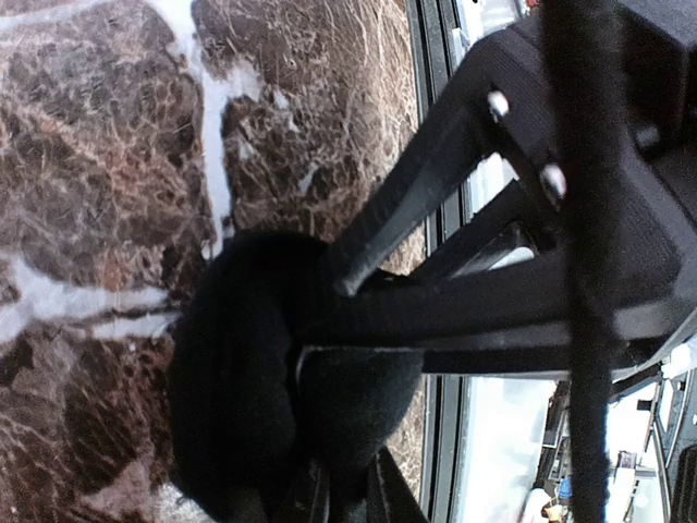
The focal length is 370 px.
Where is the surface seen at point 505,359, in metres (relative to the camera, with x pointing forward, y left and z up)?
(0.076, -0.037, -0.021)

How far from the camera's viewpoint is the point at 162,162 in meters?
0.065

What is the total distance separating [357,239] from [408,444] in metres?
0.104

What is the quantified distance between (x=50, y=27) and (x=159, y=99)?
2.7 cm

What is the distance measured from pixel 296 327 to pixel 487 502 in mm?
286

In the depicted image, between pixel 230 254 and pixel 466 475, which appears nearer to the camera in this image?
pixel 230 254

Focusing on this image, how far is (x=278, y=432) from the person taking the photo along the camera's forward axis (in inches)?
3.21

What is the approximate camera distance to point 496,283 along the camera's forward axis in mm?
67

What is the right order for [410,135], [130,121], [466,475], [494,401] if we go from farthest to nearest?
[494,401] → [466,475] → [410,135] → [130,121]

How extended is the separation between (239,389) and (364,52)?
0.115 meters

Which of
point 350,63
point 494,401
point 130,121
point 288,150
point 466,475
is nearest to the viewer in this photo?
point 130,121

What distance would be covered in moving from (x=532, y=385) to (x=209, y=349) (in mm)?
413

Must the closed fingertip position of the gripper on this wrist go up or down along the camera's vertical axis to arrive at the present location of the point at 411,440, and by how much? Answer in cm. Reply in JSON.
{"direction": "down", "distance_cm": 2.3}

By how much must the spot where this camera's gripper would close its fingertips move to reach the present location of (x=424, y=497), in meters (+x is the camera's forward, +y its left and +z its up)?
(0.067, -0.040, -0.064)

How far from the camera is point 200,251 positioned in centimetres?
7.2

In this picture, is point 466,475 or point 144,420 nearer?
point 144,420

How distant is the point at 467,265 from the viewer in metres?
0.093

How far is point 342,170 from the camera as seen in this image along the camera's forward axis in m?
0.109

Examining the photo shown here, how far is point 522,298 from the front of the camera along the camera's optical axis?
0.207ft

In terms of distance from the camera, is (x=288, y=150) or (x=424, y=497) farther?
(x=424, y=497)

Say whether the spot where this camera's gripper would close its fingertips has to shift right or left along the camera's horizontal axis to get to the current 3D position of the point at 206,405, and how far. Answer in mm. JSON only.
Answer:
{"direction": "left", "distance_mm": 30}

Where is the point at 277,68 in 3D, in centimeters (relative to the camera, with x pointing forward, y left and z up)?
(8.8, 1.6, 5.1)

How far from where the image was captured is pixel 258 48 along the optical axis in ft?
0.270

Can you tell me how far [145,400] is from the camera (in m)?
0.061

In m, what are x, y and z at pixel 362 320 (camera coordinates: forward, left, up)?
(0.080, -0.005, -0.012)

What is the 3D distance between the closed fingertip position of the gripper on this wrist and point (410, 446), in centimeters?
6.5

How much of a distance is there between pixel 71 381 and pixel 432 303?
0.070m
